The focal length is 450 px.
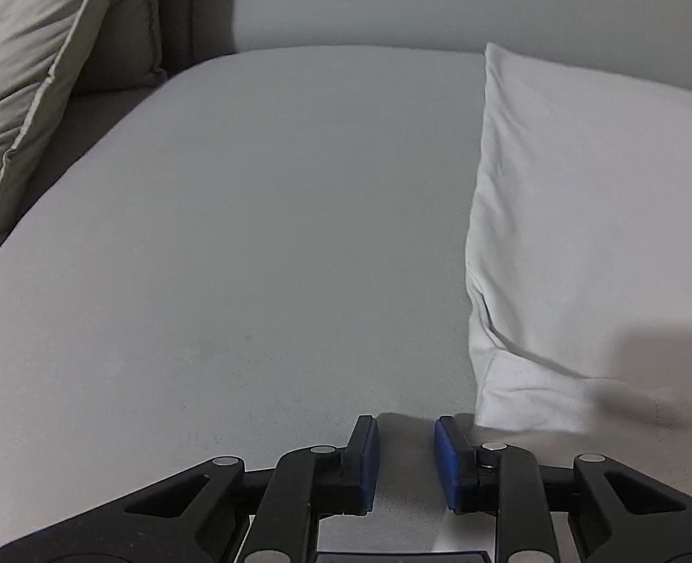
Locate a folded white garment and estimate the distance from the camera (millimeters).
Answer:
[641,234], 192 millimeters

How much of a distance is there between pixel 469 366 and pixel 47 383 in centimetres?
21.6

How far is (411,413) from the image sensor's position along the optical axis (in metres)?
0.159

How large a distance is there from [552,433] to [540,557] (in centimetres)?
8.6

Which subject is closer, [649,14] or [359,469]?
[359,469]

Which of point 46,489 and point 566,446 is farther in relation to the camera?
point 46,489

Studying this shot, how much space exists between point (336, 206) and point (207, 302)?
84mm

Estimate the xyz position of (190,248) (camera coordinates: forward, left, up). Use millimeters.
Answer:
(242, 88, 19)

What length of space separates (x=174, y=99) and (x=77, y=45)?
5.21 inches

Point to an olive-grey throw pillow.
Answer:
(17, 96)

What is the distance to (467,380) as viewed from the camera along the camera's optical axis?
16.3cm

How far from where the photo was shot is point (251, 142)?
302 mm

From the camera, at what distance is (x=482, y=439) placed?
5.39 inches

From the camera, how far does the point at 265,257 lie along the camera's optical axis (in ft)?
0.741

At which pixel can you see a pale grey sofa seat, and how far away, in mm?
[254,234], 239 mm

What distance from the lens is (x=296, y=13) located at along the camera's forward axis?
420 millimetres

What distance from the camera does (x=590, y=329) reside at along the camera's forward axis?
16.7 centimetres

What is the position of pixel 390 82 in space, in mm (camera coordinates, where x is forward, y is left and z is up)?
(327, -31, 156)

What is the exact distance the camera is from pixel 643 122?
254mm
